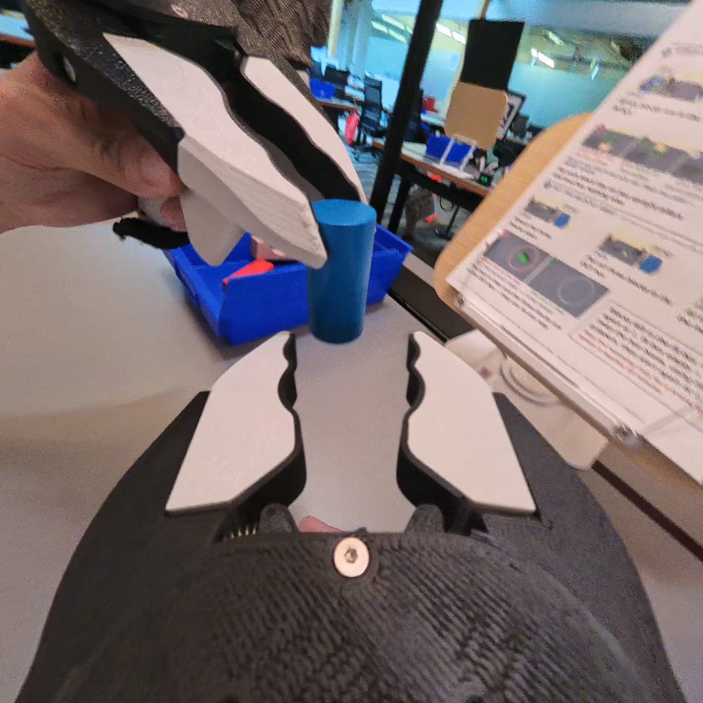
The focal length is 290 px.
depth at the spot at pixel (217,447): 7 cm
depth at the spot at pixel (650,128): 27 cm
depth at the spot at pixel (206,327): 38 cm
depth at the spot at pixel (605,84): 454 cm
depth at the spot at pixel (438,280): 39 cm
